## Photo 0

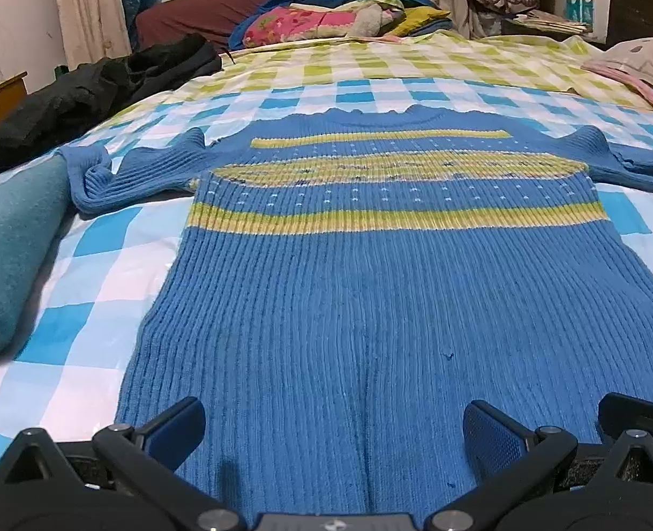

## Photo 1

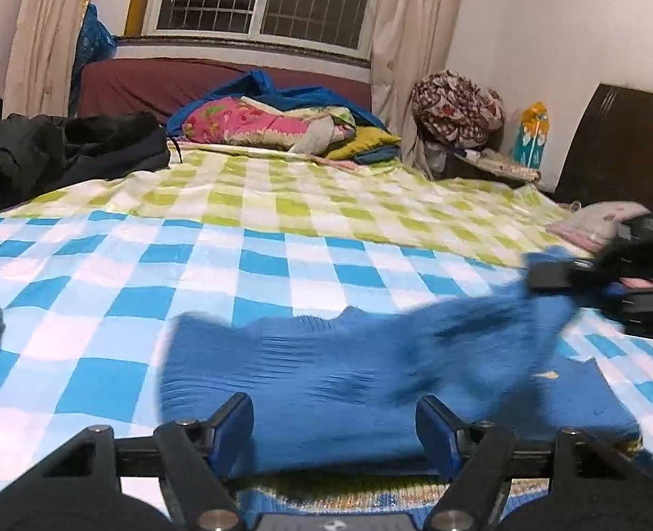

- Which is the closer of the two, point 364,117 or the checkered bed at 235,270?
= checkered bed at 235,270
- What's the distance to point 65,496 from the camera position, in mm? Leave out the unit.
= 53
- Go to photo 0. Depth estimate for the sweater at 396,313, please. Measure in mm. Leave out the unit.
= 209
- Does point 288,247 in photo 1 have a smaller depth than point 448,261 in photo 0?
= no
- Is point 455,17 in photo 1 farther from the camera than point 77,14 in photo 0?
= yes
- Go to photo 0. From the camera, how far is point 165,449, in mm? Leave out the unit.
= 103
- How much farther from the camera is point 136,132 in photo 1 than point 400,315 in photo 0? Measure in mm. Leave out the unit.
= 547
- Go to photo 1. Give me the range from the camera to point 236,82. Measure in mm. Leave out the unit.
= 1716
